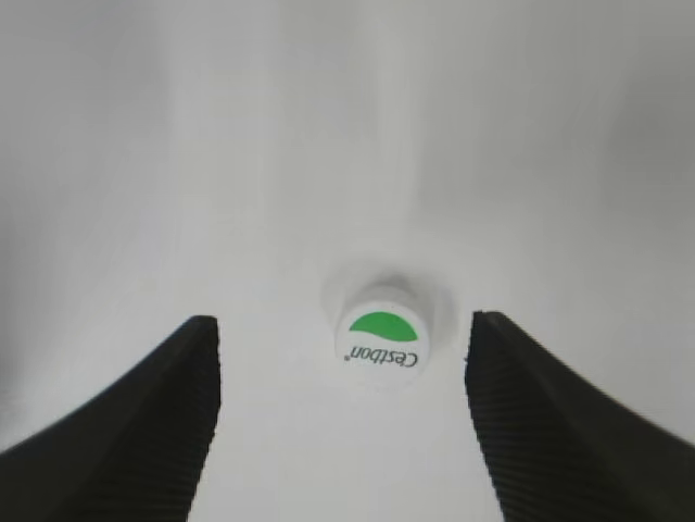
1. distance left right from fingers to the cap, in meters?
0.013 m right
2. Along the tool's pointing axis, how far past the tip is the cap?
A. 0.037 m
B. 0.070 m
A.
